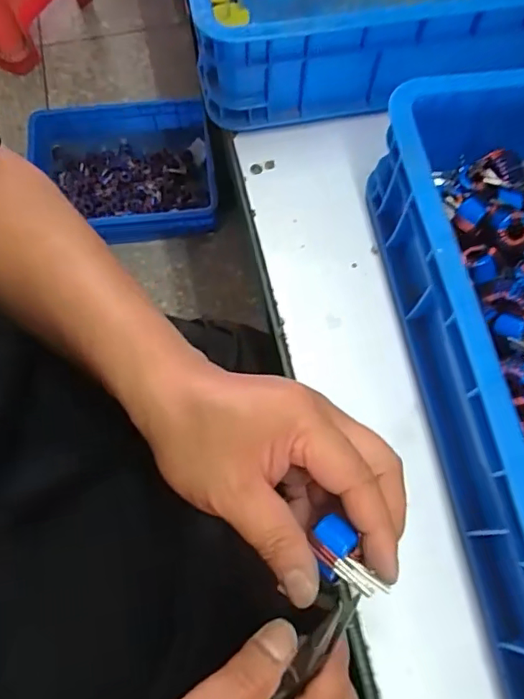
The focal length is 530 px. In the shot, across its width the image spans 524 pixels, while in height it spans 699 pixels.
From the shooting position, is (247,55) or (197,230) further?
(197,230)

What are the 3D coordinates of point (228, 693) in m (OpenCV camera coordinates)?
(-0.014, 0.145, 0.238)

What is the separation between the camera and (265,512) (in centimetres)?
24.8

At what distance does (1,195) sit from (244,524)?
24.4cm

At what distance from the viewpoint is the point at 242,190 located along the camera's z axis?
437 millimetres

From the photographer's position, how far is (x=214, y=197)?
1266 mm

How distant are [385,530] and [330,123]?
352 millimetres

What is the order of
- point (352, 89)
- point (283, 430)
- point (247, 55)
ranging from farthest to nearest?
1. point (352, 89)
2. point (247, 55)
3. point (283, 430)

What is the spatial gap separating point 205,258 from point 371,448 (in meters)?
1.058

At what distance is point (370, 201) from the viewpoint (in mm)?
424

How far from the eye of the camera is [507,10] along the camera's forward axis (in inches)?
14.86

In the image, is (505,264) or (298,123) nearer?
(505,264)

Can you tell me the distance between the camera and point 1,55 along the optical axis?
1509mm

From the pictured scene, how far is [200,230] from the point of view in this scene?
1.262m

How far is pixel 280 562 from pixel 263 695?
0.055 m

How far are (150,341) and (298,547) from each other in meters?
0.127

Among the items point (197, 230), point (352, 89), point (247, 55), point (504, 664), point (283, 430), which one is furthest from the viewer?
point (197, 230)

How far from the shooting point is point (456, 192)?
0.394 m

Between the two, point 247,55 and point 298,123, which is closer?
point 247,55

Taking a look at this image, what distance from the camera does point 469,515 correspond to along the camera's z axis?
33.4 cm

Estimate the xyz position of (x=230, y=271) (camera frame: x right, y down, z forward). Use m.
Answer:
(-0.072, -0.192, 1.266)

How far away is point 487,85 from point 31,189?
31.2cm

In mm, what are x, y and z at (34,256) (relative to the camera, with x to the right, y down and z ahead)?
(-133, -56, 313)
